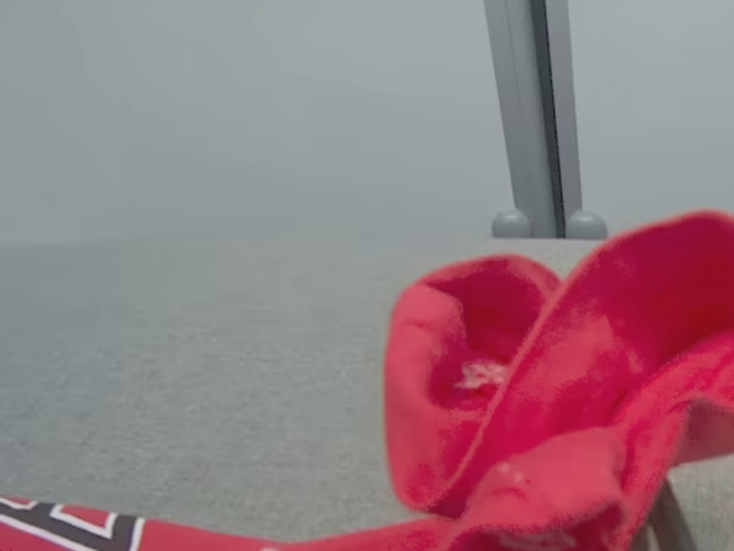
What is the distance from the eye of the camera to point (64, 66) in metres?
0.847

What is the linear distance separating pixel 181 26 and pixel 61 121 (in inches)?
7.51

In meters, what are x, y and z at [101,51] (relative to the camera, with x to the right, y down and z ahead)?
(-0.238, -0.203, 0.821)

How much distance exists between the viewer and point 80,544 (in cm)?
21.3

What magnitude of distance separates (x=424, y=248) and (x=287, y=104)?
417 millimetres

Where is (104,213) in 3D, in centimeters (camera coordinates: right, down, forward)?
(-27.7, -6.0, 92.8)

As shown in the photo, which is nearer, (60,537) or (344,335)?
(60,537)

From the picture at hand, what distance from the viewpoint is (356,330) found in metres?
0.316

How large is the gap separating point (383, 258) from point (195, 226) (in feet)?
1.764

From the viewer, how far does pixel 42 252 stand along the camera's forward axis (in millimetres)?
496

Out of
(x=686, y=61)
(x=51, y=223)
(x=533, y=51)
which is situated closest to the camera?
(x=686, y=61)

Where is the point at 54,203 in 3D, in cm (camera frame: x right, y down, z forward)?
(-33.1, -7.0, 94.6)

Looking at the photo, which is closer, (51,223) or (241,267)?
(241,267)

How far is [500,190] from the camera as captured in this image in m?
0.720

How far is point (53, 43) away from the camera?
33.04 inches

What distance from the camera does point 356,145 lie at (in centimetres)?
76.0

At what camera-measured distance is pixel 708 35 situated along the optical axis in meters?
0.574

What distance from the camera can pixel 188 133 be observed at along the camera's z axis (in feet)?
2.716

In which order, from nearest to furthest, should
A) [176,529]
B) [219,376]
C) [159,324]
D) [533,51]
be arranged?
1. [176,529]
2. [219,376]
3. [159,324]
4. [533,51]

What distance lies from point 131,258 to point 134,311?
0.260 ft

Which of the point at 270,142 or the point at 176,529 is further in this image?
the point at 270,142

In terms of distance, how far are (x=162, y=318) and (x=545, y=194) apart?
44.4cm

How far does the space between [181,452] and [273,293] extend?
11.6 cm
